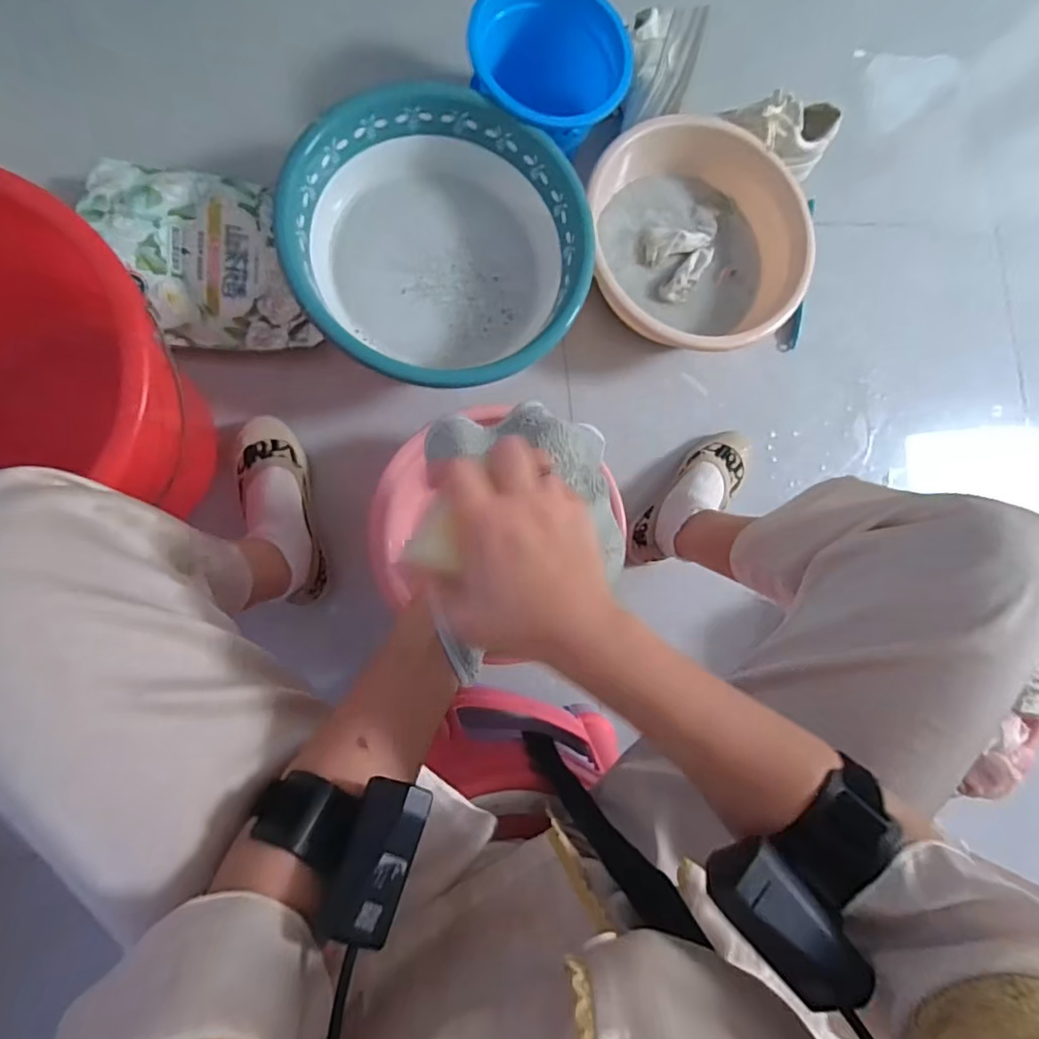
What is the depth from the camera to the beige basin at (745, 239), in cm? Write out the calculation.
Edges: (701, 116), (701, 351)
Actual span parallel to the image plane: about 33.3 cm
Apparent span = 351 - 116 = 235 px
Focal length: about 570 px
Depth = focal length * actual span / apparent span = 570 * 33.3 / 235 = 80.8 cm
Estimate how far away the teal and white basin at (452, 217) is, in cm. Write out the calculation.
Edges: (274, 235), (594, 235)
Actual span parallel to the image plane: about 40.4 cm
Apparent span = 594 - 274 = 320 px
Depth = focal length * actual span / apparent span = 570 * 40.4 / 320 = 72.0 cm
